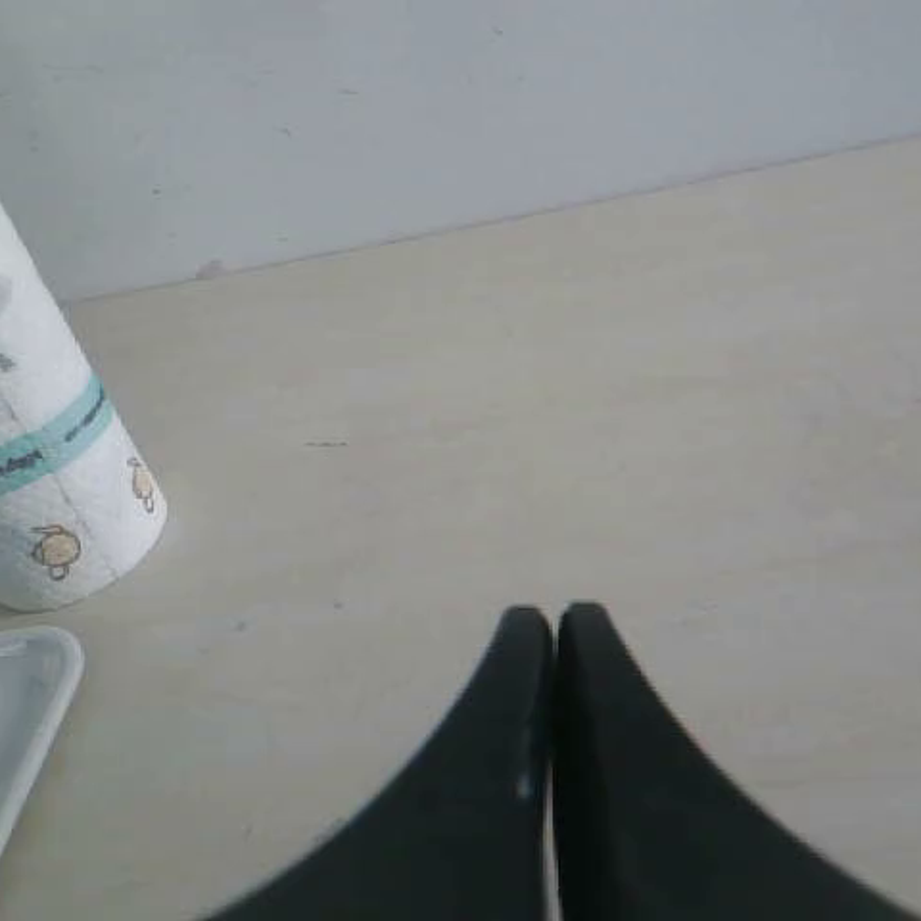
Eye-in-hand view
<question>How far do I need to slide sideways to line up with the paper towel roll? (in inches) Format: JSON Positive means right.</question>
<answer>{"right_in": -8.1}</answer>
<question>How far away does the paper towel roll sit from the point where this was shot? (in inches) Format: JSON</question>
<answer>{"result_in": 15.7}</answer>
